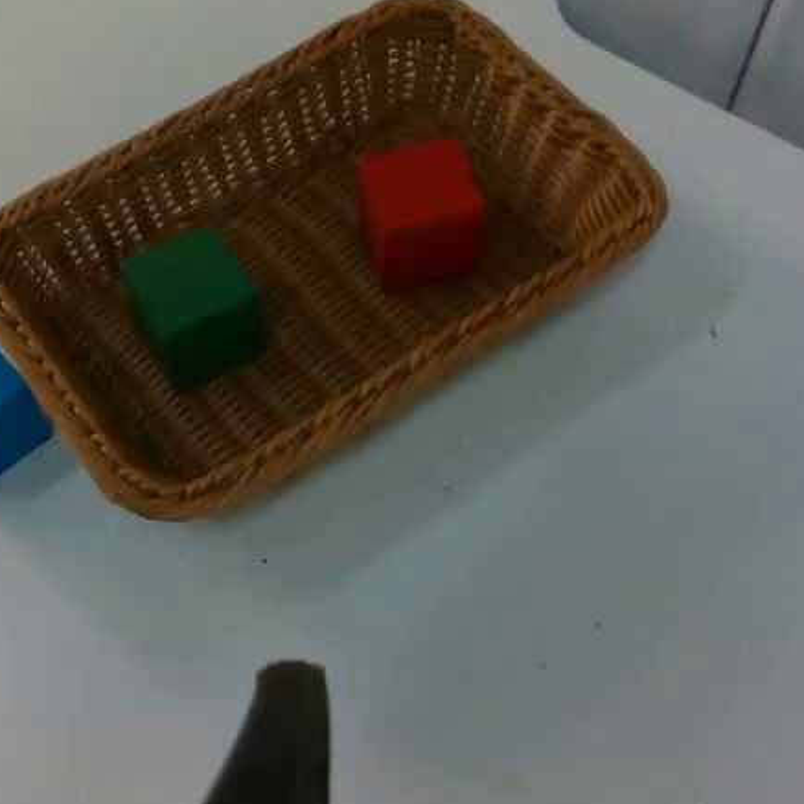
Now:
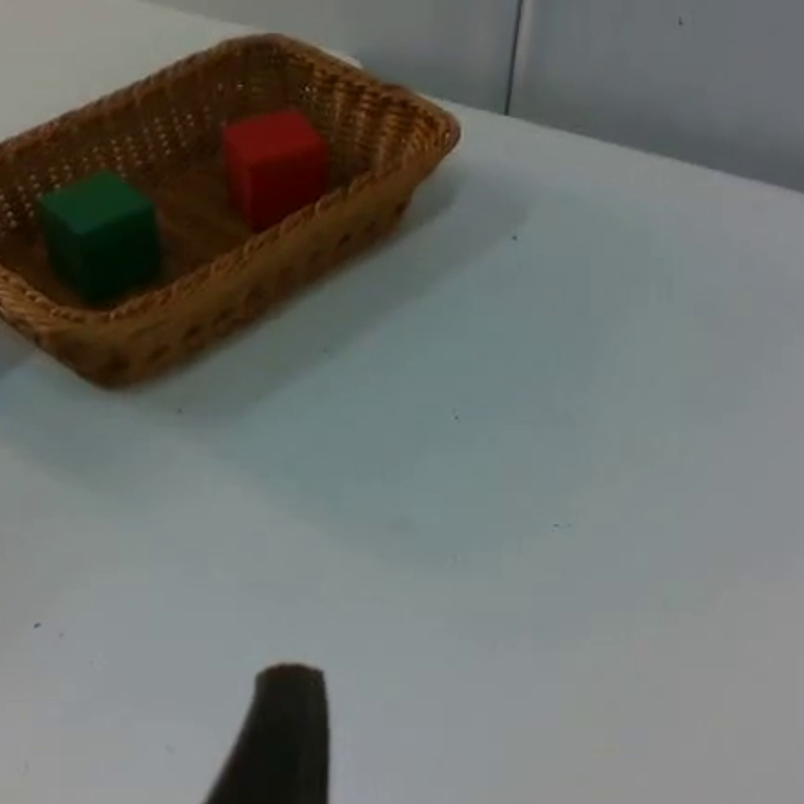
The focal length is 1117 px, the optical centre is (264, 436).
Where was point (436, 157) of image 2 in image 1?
[629, 250]
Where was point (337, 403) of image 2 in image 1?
[455, 576]
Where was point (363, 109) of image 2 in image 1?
[544, 132]
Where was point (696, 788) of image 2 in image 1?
out of view
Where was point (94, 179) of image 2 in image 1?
[192, 239]
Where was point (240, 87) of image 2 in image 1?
[391, 63]
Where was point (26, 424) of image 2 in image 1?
[90, 552]
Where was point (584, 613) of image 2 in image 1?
out of view
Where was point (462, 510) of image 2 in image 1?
[586, 772]
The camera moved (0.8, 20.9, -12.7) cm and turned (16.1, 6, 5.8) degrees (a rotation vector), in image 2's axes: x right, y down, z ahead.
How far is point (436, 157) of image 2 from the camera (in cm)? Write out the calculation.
Same point in image 1: (629, 250)
Lens distortion: small
Without the rotation = (629, 250) rotated by (-16.1, -6, -5.8) degrees = (496, 538)
Parallax in y = 538 − 157 = 381 px
Pixels from centre = 538 − 436 = 102 px
Depth = (focal length × move down − pixels from centre × move ahead) ÷ parallax = (1117 × 20.9 − 102 × (-12.7)) ÷ 381 = (23345.3 − (-1295.4)) ÷ 381 = 24640.7 ÷ 381 = 64.7 cm
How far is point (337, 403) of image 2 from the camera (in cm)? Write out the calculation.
Same point in image 1: (455, 576)
Lens distortion: small
Without the rotation = (455, 576) rotated by (-16.1, -6, -5.8) degrees = (376, 895)
Parallax in y = 895 − 403 = 492 px
Pixels from centre = 895 − 436 = 459 px
Depth = (focal length × move down − pixels from centre × move ahead) ÷ parallax = (1117 × 20.9 − 459 × (-12.7)) ÷ 492 = (23345.3 − (-5829.3)) ÷ 492 = 29174.6 ÷ 492 = 59.3 cm
